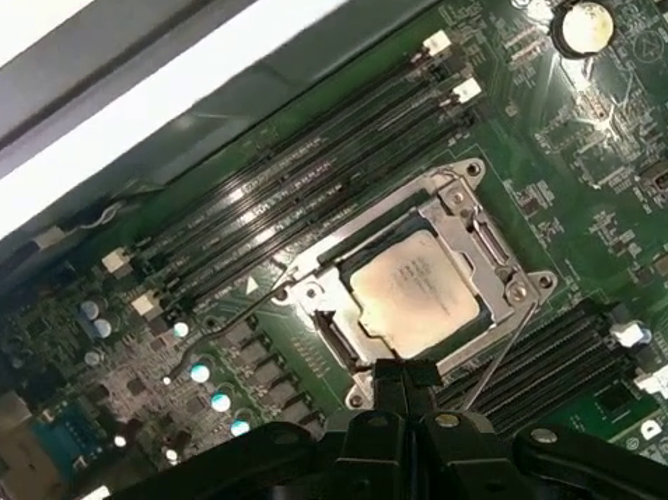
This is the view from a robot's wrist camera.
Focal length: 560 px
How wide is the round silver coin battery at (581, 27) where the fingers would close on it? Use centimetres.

around 2.4 cm

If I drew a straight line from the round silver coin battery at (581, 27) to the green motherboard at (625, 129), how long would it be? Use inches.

around 1.8 in

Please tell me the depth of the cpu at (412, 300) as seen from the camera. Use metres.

around 0.225 m

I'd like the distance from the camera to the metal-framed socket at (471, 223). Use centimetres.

around 22.6 cm

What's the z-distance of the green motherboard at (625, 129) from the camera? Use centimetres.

around 22.7 cm

